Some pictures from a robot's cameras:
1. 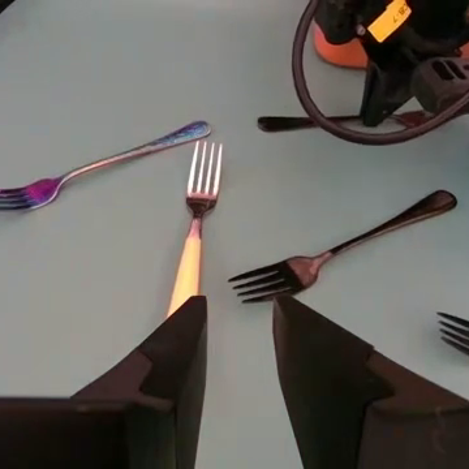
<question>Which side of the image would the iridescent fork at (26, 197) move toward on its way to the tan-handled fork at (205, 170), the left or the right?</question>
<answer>right</answer>
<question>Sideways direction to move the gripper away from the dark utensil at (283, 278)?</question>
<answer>left</answer>
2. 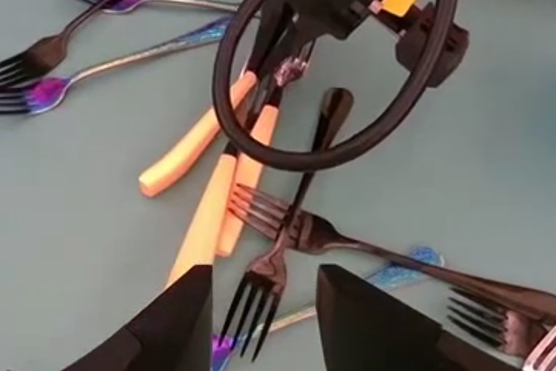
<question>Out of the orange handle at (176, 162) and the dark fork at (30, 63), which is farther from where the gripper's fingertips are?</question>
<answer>dark fork</answer>
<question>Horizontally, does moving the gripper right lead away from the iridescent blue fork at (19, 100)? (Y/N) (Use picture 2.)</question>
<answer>Y</answer>
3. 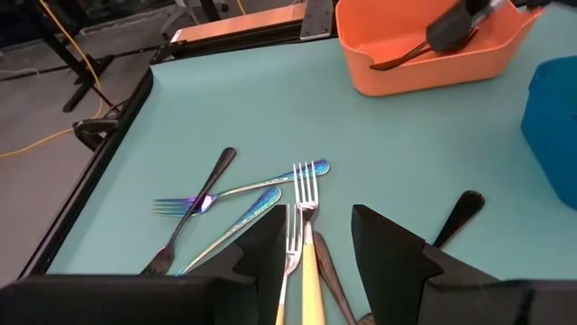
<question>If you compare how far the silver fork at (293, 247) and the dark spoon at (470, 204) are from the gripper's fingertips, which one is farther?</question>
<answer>dark spoon</answer>
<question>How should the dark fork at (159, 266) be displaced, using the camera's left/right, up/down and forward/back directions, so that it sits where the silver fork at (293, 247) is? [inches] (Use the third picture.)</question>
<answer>right: 5.5 / up: 1.0 / back: 0.8</answer>
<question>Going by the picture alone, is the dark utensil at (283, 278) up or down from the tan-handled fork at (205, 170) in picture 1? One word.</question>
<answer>down</answer>
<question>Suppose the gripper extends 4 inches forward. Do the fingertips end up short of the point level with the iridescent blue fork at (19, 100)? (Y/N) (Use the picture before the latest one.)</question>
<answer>Y</answer>
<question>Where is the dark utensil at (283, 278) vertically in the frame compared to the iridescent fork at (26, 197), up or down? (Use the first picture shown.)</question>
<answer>down</answer>
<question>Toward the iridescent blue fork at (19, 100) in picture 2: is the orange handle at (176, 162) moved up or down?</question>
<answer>up</answer>
